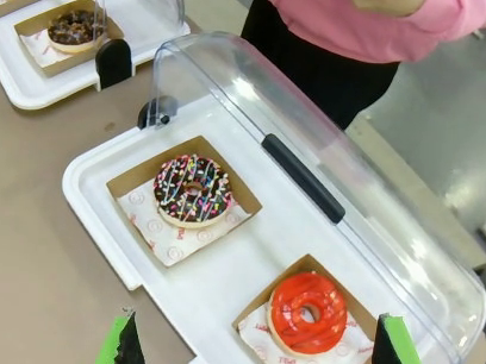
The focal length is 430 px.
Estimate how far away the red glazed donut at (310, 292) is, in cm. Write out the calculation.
Physical size ~ 9.1 cm
Opposite edges: (289, 279), (325, 351)
Size in the image = sqrt((325 - 289)**2 + (351 - 279)**2) = 80 px
Depth = focal length * physical size / size in the image = 430 * 9.1 / 80 = 48.9 cm
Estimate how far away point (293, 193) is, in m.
0.571
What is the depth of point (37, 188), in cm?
50.0
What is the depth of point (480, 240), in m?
1.865
